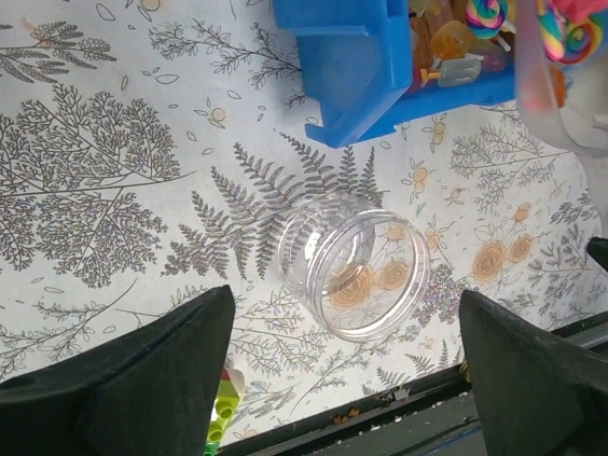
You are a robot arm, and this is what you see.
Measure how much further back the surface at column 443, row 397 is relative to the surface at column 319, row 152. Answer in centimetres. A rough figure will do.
The gap is 15 cm.

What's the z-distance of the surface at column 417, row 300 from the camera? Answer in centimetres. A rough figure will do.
Estimated at 39 cm.

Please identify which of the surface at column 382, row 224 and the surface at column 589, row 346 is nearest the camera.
The nearer one is the surface at column 382, row 224.

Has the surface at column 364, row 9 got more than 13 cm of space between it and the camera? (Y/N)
Y.

